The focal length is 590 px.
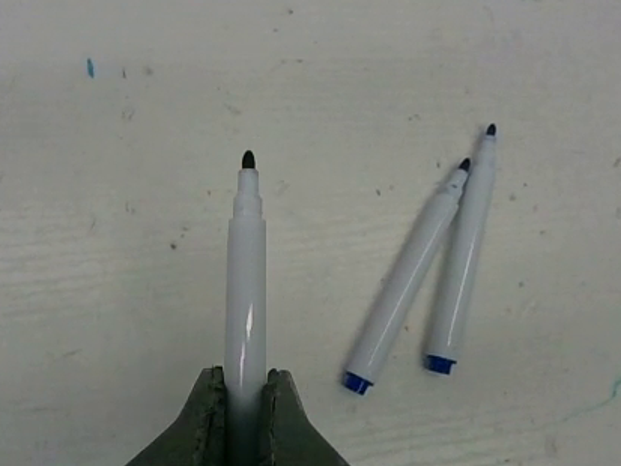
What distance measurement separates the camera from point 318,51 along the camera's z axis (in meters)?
0.207

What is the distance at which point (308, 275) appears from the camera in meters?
0.192

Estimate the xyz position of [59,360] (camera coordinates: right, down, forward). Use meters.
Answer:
(-0.077, 0.039, 0.175)

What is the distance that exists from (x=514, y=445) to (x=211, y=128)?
0.147 metres

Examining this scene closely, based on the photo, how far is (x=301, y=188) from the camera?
0.647 feet

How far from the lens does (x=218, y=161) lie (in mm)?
194

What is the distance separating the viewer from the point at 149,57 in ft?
0.645

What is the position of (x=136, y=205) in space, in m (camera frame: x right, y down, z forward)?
(-0.056, -0.009, 0.187)

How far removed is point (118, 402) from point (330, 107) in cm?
11.9

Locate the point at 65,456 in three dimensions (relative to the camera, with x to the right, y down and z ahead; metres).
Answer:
(-0.075, 0.068, 0.170)

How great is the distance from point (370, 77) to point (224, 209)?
69 millimetres

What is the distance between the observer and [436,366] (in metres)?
0.190

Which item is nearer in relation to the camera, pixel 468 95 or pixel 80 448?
pixel 80 448

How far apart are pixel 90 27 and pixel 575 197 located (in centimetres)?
17.6

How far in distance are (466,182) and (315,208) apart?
0.055m

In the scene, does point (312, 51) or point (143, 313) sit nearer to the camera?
point (143, 313)

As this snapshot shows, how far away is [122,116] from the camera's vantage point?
19.2cm

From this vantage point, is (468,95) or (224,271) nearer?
(224,271)

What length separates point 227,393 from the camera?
12.5 centimetres

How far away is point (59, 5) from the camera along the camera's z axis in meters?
0.195

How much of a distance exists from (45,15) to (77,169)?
52 mm
